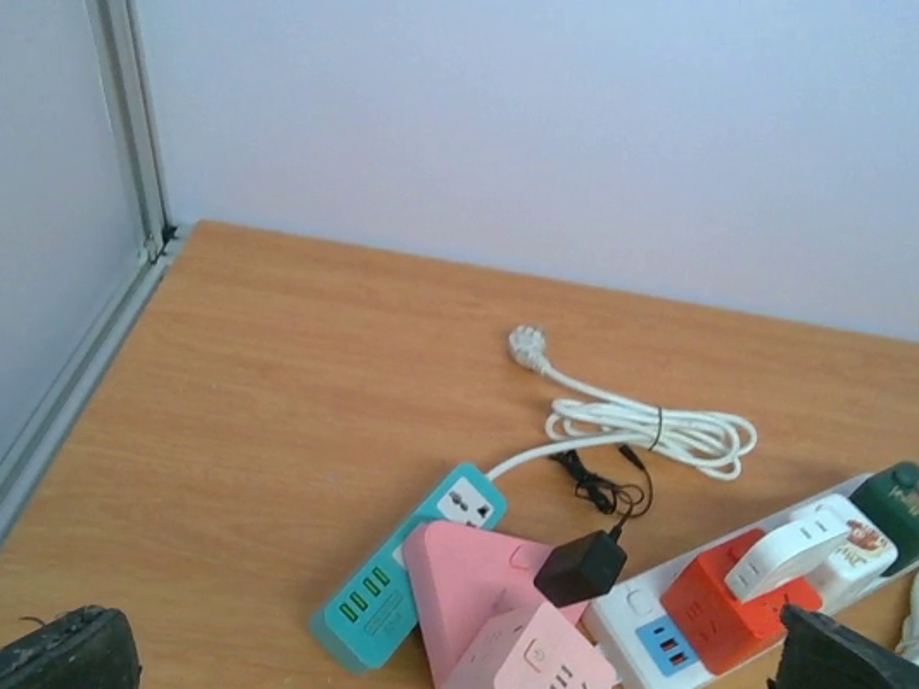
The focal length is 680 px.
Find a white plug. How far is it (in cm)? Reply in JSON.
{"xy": [786, 553], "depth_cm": 35.3}
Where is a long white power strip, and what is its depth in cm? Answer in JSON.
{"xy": [655, 682], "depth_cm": 41.4}
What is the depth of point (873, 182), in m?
0.63
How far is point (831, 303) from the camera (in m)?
0.73
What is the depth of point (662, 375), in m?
0.65
